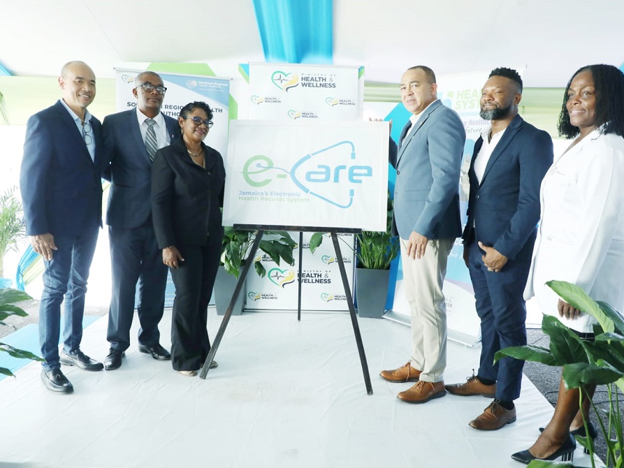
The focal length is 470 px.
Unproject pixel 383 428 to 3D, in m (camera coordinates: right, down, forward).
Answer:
(0.34, 0.92, 2.22)

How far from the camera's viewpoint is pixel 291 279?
422 cm

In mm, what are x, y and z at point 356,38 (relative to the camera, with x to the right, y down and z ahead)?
(381, -1665, 3988)

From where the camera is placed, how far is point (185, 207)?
8.62ft

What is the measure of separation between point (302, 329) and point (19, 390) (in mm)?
1905

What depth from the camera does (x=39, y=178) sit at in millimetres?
2444

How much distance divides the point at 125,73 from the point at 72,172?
5.30ft

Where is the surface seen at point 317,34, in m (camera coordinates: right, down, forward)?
(0.05, -1.66, 3.90)

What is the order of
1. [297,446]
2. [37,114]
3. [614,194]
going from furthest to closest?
[37,114]
[297,446]
[614,194]

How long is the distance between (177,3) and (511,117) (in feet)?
9.30

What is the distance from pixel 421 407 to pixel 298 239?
204cm

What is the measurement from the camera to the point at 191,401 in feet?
8.00

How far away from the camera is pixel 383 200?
8.45ft

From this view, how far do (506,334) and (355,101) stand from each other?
2398 millimetres

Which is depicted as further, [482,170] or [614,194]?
[482,170]

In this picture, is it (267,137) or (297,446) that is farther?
(267,137)

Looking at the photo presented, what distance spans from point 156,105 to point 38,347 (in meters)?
1.90

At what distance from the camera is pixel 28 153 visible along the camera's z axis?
2.46 meters

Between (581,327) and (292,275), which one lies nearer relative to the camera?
(581,327)

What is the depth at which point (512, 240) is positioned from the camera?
83.8 inches

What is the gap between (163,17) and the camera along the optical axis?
388 cm

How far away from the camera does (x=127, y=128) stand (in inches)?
111

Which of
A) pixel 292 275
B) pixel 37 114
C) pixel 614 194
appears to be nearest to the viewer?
pixel 614 194
